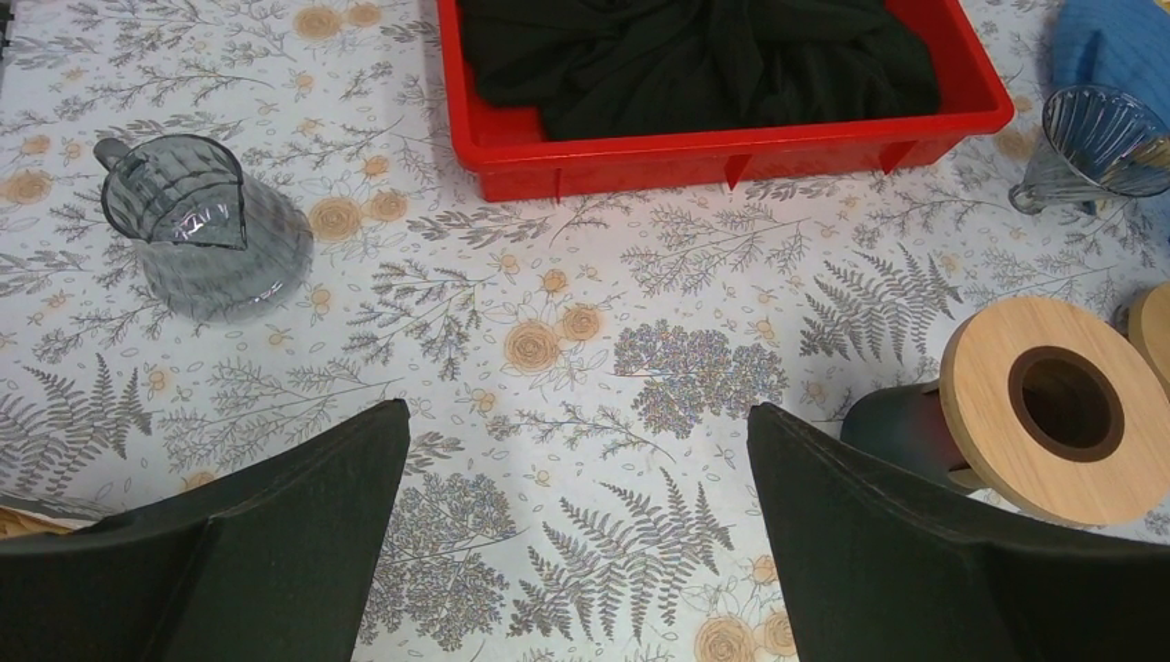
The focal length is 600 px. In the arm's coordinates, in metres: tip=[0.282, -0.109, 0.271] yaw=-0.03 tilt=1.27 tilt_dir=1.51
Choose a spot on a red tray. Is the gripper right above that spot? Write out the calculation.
Red tray: pixel (526, 166)
Going straight down, the gripper lands at: (541, 517)
Offset right in the image ≈ -0.021 m
Offset up in the image ≈ 0.222 m
Image right, in the arm's axes = (cos(yaw), sin(yaw)) = (cos(-0.03), sin(-0.03)) = (1.000, -0.030)
Image up, in the arm's axes = (-sin(yaw), cos(yaw)) = (0.030, 1.000)
Move = offset right × image right + offset up × image up = -0.021 × (1.000, -0.030) + 0.222 × (0.030, 1.000) = (-0.014, 0.223) m
Target = tip + move = (0.282, -0.109) + (-0.014, 0.223) = (0.268, 0.114) m
Distance to move = √((-0.014)² + 0.223²) = 0.223 m
Lined up (within 0.02 m)? 0.223 ≥ 0.02, so no
